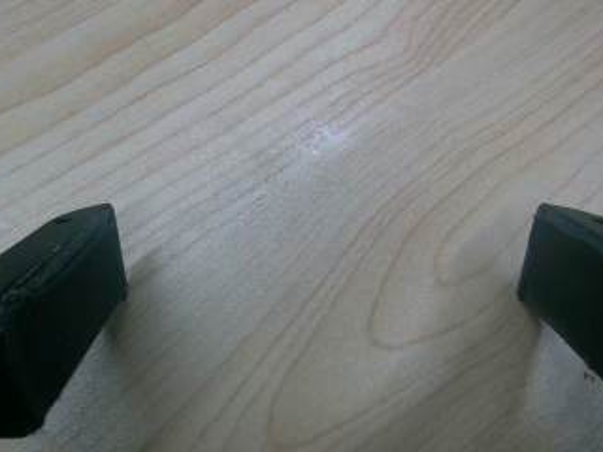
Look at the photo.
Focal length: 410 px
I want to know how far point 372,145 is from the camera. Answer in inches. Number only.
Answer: 4.5
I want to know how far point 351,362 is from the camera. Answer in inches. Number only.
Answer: 3.7
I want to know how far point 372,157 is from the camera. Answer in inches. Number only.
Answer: 4.4
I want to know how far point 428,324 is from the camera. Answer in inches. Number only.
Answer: 3.8
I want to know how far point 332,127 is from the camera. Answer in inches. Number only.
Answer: 4.5
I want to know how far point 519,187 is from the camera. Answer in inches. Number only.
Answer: 4.3
